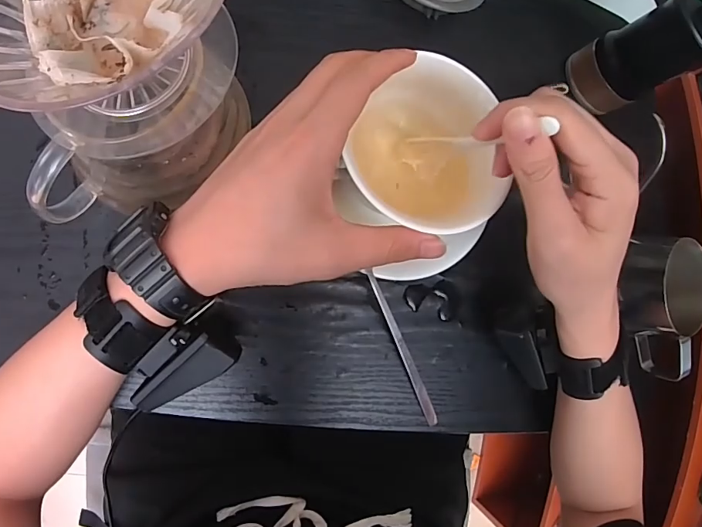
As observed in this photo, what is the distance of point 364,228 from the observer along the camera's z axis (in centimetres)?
23.5

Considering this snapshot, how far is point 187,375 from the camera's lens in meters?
0.253

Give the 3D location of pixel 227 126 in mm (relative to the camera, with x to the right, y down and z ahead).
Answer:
(-66, -78, 254)

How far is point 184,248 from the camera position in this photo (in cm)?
21.5

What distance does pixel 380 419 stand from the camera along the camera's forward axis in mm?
319

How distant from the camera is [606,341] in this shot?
24.8 cm

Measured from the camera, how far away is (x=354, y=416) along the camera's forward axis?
0.315 meters

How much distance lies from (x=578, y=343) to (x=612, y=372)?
38 millimetres

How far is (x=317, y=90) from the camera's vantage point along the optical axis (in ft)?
0.719

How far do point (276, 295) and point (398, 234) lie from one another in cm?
10.8

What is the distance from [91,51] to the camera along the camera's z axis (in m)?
0.155

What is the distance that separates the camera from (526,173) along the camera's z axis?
0.199 meters

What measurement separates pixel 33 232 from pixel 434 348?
29.1 cm

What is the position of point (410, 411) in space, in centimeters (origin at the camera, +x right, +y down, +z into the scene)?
(4.5, 10.2, 32.4)

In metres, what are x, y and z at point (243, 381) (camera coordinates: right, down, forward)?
(-0.069, 0.077, 0.300)
